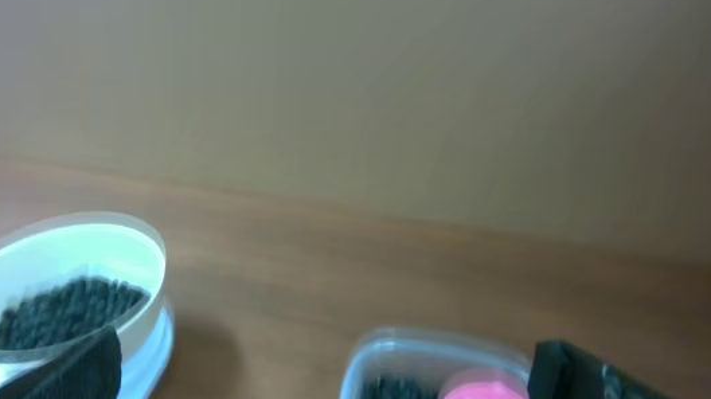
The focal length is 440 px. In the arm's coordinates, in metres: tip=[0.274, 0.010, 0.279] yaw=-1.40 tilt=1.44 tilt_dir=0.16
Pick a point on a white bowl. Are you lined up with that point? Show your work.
White bowl: at (105, 245)
Where the gripper would land if lowered vertically: below the picture
Offset right in the picture ≈ -0.219 m
Offset up in the picture ≈ 0.284 m
Picture right, in the arm's axes = (cos(yaw), sin(yaw)) = (cos(-1.40), sin(-1.40)) = (0.170, -0.985)
Picture up, in the arm's axes = (-sin(yaw), cos(yaw)) = (0.985, 0.170)
Move = offset right × picture right + offset up × picture up = -0.219 × (0.170, -0.985) + 0.284 × (0.985, 0.170) = (0.243, 0.264) m
Goal = tip + move = (0.274, 0.010) + (0.243, 0.264) = (0.517, 0.274) m
Distance to move = √(0.243² + 0.264²) = 0.359 m
Lined up (within 0.02 m)? 0.359 ≥ 0.02, so no
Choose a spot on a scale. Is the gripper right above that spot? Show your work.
Scale: at (144, 367)
Where the gripper would land if lowered vertically: below the picture
Offset right in the picture ≈ -0.151 m
Offset up in the picture ≈ 0.183 m
Picture right, in the arm's axes = (cos(yaw), sin(yaw)) = (cos(-1.40), sin(-1.40)) = (0.170, -0.985)
Picture up, in the arm's axes = (-sin(yaw), cos(yaw)) = (0.985, 0.170)
Move = offset right × picture right + offset up × picture up = -0.151 × (0.170, -0.985) + 0.183 × (0.985, 0.170) = (0.155, 0.180) m
Goal = tip + move = (0.274, 0.010) + (0.155, 0.180) = (0.429, 0.190) m
Distance to move = √(0.155² + 0.180²) = 0.238 m
Lined up (within 0.02 m)? 0.238 ≥ 0.02, so no
